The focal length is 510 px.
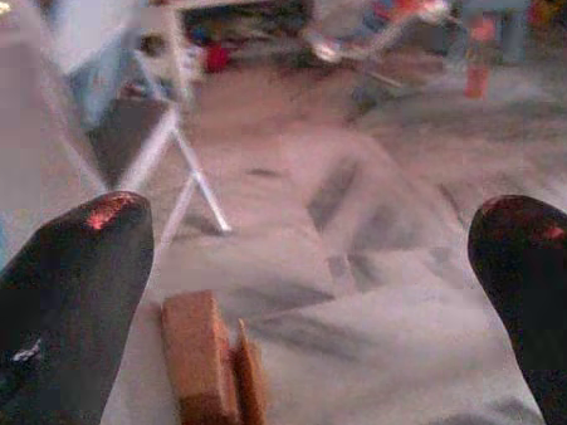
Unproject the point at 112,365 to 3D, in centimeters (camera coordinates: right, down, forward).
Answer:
(-2.6, 2.4, 8.0)

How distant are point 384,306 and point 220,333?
37.8 cm

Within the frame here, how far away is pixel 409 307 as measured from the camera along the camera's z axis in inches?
42.41

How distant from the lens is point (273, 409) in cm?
92.1

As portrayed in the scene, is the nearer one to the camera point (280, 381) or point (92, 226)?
point (92, 226)

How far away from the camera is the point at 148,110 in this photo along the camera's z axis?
103.7cm

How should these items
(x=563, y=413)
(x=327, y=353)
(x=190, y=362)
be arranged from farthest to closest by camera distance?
(x=327, y=353), (x=190, y=362), (x=563, y=413)

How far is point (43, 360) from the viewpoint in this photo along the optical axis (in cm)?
6.2

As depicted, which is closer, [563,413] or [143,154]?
[563,413]

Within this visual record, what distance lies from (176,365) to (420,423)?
42.8 centimetres

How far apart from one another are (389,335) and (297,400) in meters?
0.227

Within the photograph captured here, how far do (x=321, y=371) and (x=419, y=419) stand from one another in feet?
0.620

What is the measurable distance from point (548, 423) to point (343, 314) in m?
1.010

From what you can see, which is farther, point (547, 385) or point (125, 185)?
point (125, 185)

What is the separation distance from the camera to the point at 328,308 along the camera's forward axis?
1.085m

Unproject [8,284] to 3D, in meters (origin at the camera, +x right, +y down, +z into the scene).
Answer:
(-0.035, 0.009, 0.066)

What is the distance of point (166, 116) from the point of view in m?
1.027

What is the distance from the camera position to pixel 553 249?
7.9 centimetres

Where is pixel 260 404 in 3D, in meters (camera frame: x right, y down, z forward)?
(-0.037, 0.320, 0.871)

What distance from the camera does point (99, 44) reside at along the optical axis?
833 mm

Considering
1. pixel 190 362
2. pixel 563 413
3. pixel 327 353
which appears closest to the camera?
pixel 563 413

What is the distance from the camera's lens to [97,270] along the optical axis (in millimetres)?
75
